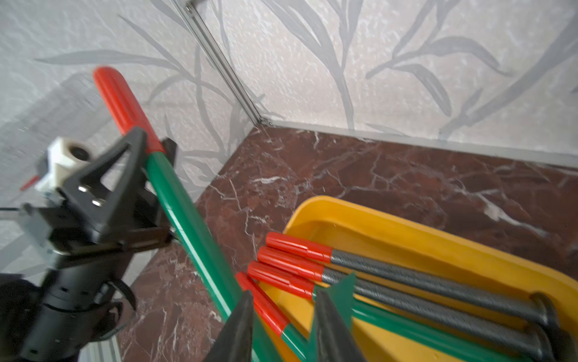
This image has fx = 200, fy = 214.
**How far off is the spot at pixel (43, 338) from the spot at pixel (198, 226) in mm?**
Around 159 millimetres.

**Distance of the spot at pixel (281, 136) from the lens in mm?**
Around 656 millimetres.

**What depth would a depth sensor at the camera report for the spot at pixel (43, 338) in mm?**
Approximately 169 millimetres.

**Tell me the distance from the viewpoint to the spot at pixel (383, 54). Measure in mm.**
I'd say 376 millimetres.

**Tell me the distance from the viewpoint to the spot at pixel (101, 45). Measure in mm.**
468 millimetres or so.

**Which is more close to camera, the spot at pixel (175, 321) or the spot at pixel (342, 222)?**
The spot at pixel (342, 222) is in front.

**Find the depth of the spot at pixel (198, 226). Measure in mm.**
Maybe 164 millimetres.

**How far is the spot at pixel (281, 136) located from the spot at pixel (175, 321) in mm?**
Roughly 531 millimetres.

